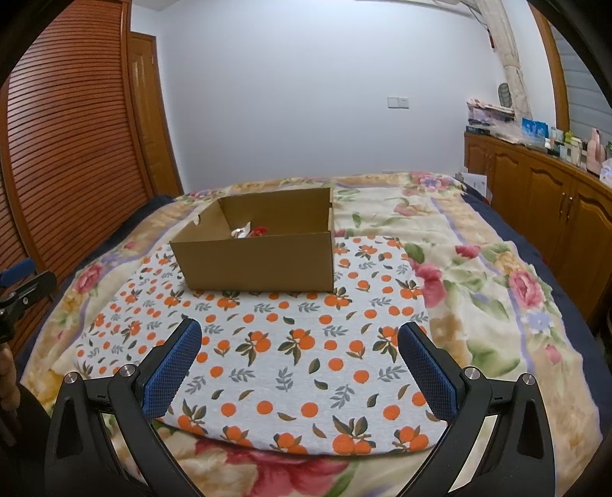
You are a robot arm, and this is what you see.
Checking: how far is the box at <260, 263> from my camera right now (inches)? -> 15.9 inches
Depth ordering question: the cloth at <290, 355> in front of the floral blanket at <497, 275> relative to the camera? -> yep
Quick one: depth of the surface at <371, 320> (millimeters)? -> 352 millimeters
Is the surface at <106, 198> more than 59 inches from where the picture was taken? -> nope
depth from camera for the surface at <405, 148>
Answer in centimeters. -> 161.7 centimeters
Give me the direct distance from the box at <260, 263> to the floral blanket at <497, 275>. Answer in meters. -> 0.519 meters
